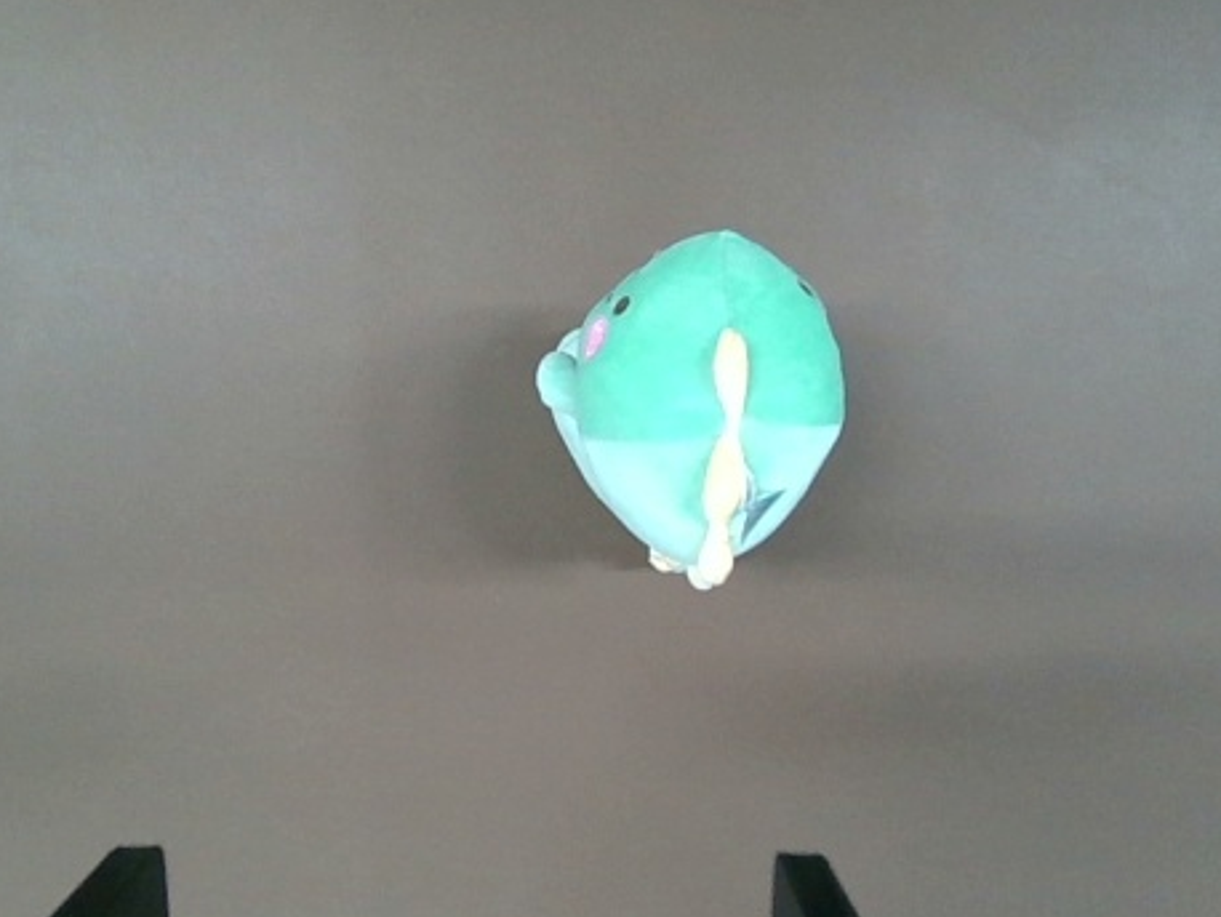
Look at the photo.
The photo places the plush at a depth of 14.3 in.
Side to side, the width of the plush is about 4.4 in.
